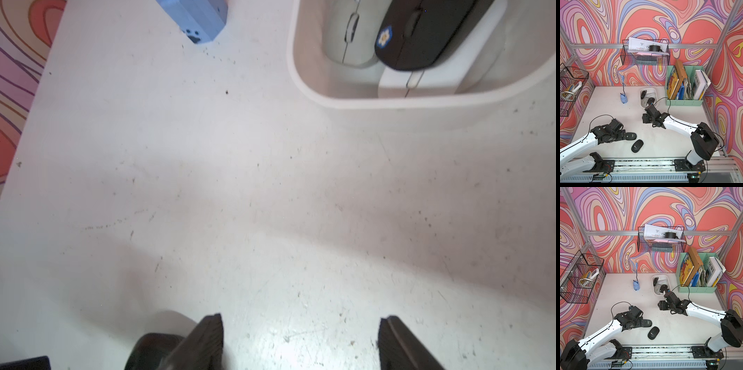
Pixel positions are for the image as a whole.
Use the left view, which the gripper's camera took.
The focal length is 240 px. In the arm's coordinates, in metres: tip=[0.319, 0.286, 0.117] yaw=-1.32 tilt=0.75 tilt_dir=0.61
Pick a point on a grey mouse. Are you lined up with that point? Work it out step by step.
Grey mouse: at (351, 31)
Where the gripper would land if lowered straight down: (347, 291)
Error right in the image ~ 0.015 m
Error up in the image ~ 0.205 m
Image right, in the arm's axes = (cos(yaw), sin(yaw)) = (cos(-1.32), sin(-1.32)) = (0.248, -0.969)
Image up, in the arm's axes = (-sin(yaw), cos(yaw)) = (0.969, 0.248)
Move = error right * image right + error up * image up = 0.015 * (0.248, -0.969) + 0.205 * (0.969, 0.248) = (0.202, 0.036) m
Target = tip + move = (0.319, 0.286) + (0.202, 0.036) = (0.521, 0.322) m
Distance to move = sqrt(0.202**2 + 0.036**2) = 0.205 m
Lined up (within 0.02 m)? 0.205 >= 0.02, so no
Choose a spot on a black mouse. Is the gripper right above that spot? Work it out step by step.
Black mouse: at (427, 26)
Where the gripper would land if lowered straight down: (347, 291)
Error right in the image ~ 0.068 m
Error up in the image ~ 0.168 m
Image right, in the arm's axes = (cos(yaw), sin(yaw)) = (cos(-1.32), sin(-1.32)) = (0.248, -0.969)
Image up, in the arm's axes = (-sin(yaw), cos(yaw)) = (0.969, 0.248)
Move = error right * image right + error up * image up = 0.068 * (0.248, -0.969) + 0.168 * (0.969, 0.248) = (0.180, -0.024) m
Target = tip + move = (0.319, 0.286) + (0.180, -0.024) = (0.499, 0.262) m
Distance to move = sqrt(0.180**2 + (-0.024)**2) = 0.182 m
Lined up (within 0.02 m)? 0.182 >= 0.02, so no
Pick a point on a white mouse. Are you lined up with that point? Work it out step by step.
White mouse: at (442, 78)
Where the gripper would land if lowered straight down: (347, 291)
Error right in the image ~ 0.079 m
Error up in the image ~ 0.146 m
Image right, in the arm's axes = (cos(yaw), sin(yaw)) = (cos(-1.32), sin(-1.32)) = (0.248, -0.969)
Image up, in the arm's axes = (-sin(yaw), cos(yaw)) = (0.969, 0.248)
Move = error right * image right + error up * image up = 0.079 * (0.248, -0.969) + 0.146 * (0.969, 0.248) = (0.161, -0.040) m
Target = tip + move = (0.319, 0.286) + (0.161, -0.040) = (0.480, 0.246) m
Distance to move = sqrt(0.161**2 + (-0.040)**2) = 0.166 m
Lined up (within 0.02 m)? 0.166 >= 0.02, so no
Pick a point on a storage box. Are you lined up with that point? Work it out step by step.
Storage box: at (398, 103)
Where the gripper would land if lowered straight down: (347, 291)
Error right in the image ~ 0.045 m
Error up in the image ~ 0.113 m
Image right, in the arm's axes = (cos(yaw), sin(yaw)) = (cos(-1.32), sin(-1.32)) = (0.248, -0.969)
Image up, in the arm's axes = (-sin(yaw), cos(yaw)) = (0.969, 0.248)
Move = error right * image right + error up * image up = 0.045 * (0.248, -0.969) + 0.113 * (0.969, 0.248) = (0.121, -0.016) m
Target = tip + move = (0.319, 0.286) + (0.121, -0.016) = (0.440, 0.270) m
Distance to move = sqrt(0.121**2 + (-0.016)**2) = 0.122 m
Lined up (within 0.02 m)? 0.122 >= 0.02, so no
